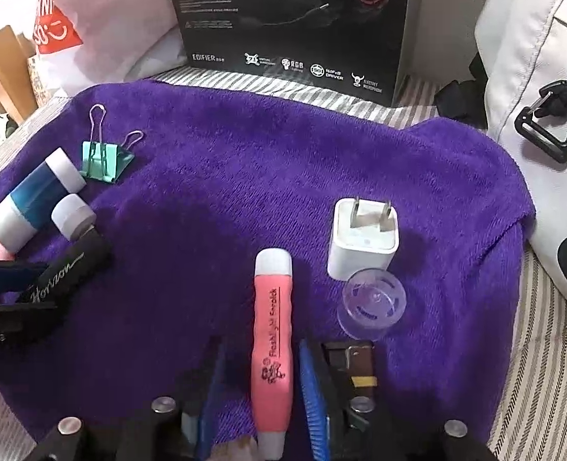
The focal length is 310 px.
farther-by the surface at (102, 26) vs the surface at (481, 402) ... 13.0 cm.
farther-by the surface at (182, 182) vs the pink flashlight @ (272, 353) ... 7.3 cm.
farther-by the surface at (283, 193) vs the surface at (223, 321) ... 4.0 cm.
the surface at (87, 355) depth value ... 12.4 cm.
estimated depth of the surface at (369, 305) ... 11.7 cm.
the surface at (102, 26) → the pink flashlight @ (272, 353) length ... 31.0 cm.
